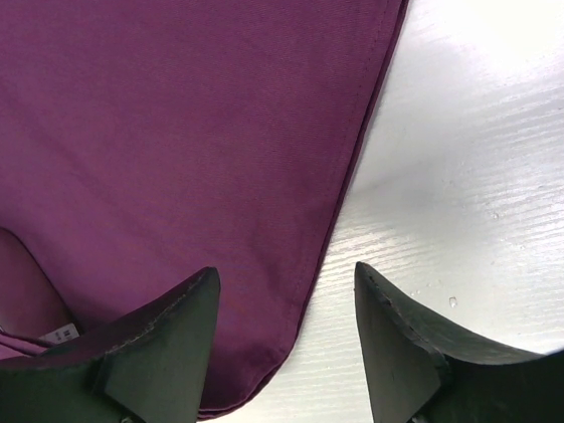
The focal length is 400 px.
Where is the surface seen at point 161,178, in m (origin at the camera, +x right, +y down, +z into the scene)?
(-0.063, -0.017, 0.212)

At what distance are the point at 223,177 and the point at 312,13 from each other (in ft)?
0.28

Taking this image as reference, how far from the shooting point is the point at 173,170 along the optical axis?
0.682 ft

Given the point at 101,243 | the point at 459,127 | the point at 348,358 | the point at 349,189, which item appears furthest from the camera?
the point at 101,243

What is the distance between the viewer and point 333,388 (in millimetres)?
217

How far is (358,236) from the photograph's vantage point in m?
0.18

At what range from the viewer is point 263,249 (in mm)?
202

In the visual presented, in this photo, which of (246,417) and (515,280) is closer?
(515,280)

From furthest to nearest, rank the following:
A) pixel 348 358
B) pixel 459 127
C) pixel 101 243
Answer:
pixel 101 243 → pixel 348 358 → pixel 459 127

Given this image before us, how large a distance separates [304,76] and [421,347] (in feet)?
0.43

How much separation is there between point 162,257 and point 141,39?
114mm

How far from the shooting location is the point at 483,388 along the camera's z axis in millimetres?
45

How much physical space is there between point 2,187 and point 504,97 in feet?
0.91

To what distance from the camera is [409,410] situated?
0.07 meters

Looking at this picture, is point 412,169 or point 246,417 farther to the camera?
point 246,417

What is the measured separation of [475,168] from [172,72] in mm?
143

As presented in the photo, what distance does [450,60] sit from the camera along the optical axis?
5.90 inches

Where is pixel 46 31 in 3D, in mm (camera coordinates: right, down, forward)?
(-119, -91, 208)

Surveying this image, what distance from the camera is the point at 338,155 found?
0.17 meters

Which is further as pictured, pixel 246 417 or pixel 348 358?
pixel 246 417

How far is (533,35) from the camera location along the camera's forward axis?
138mm

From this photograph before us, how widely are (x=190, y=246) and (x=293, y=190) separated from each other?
0.07 metres

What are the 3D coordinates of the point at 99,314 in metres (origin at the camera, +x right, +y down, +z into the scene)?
(-0.120, 0.068, 0.263)
